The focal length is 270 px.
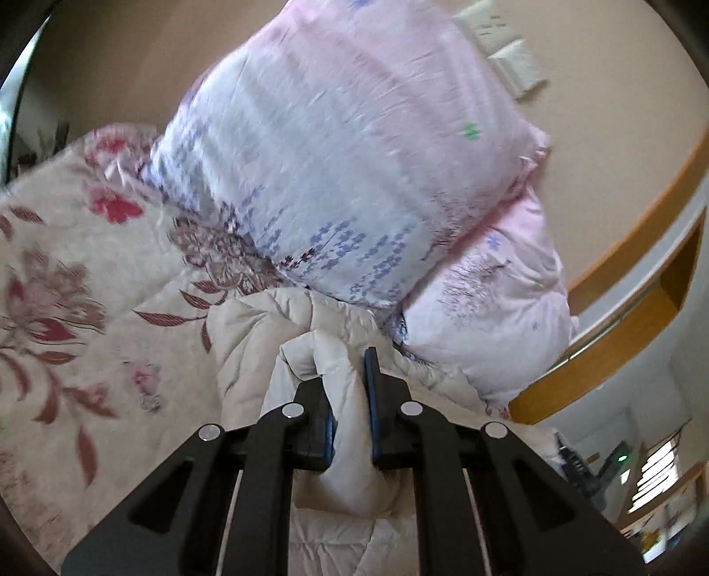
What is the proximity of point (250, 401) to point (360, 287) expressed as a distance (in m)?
0.210

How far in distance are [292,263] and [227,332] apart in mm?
130

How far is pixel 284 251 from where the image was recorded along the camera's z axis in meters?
0.293

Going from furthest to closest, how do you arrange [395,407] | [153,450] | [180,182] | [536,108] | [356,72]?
[536,108], [180,182], [356,72], [153,450], [395,407]

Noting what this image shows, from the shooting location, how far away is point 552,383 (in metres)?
1.482

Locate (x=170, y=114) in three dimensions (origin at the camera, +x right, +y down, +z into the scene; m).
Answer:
(-0.282, -0.270, 0.289)

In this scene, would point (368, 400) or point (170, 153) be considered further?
point (170, 153)

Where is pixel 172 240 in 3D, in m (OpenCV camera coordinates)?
(-0.180, -0.048, 0.228)

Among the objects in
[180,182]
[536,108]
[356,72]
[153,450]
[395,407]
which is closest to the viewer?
[395,407]

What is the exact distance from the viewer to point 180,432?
0.143 metres

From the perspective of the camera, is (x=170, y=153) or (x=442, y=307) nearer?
(x=170, y=153)

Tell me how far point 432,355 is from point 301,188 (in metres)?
0.322

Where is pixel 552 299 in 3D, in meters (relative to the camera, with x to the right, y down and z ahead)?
(0.421, 0.023, 0.464)

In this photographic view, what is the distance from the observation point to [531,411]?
4.931 ft

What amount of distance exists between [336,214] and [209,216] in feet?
0.470

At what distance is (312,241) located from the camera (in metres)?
0.294

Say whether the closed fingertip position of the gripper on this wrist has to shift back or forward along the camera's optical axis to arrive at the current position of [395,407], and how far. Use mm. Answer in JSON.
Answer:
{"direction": "back", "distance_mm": 42}

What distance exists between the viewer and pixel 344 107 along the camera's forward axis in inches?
8.84

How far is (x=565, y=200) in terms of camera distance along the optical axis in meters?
0.415

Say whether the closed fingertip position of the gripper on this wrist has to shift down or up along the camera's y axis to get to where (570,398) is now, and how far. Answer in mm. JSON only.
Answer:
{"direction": "down", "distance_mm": 719}

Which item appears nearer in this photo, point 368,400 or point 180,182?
point 368,400

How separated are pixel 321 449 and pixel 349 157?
25.6 cm

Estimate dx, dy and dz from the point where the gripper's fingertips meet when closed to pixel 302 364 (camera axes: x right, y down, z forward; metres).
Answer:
(-0.025, 0.003, 0.001)

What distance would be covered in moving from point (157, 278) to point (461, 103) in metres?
0.358

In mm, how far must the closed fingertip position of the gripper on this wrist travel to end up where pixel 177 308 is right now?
165

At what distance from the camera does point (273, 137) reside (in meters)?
0.229

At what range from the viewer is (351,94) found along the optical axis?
219mm
